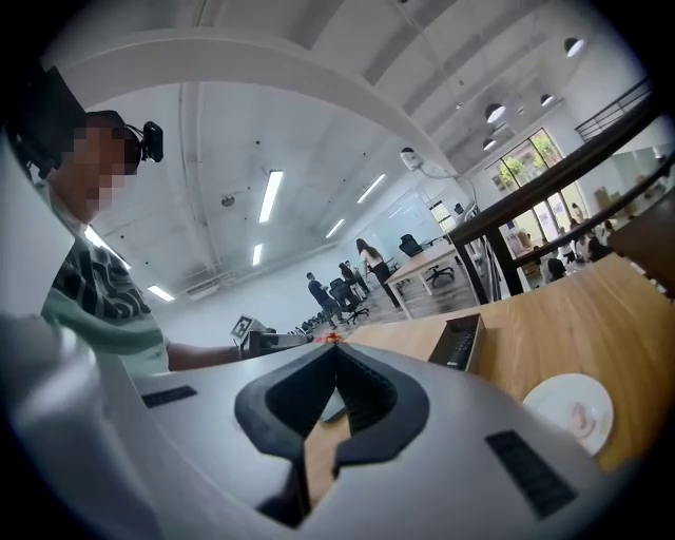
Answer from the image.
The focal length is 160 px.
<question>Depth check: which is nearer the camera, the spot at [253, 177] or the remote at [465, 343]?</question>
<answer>Closer: the remote at [465, 343]</answer>
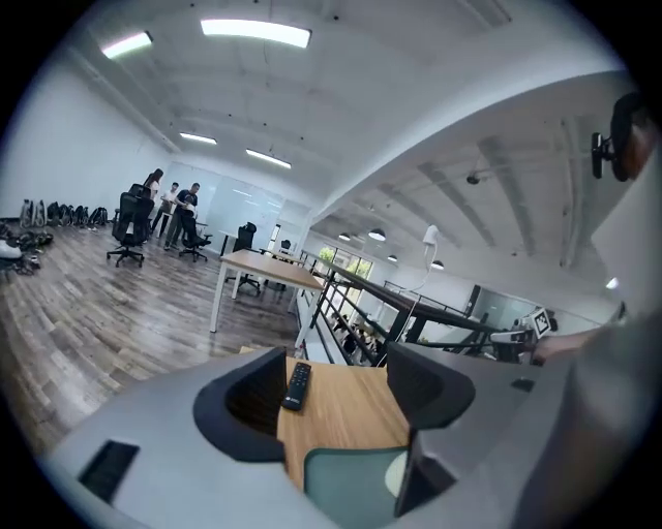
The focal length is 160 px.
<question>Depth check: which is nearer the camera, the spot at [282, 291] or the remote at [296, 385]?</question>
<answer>Closer: the remote at [296, 385]</answer>
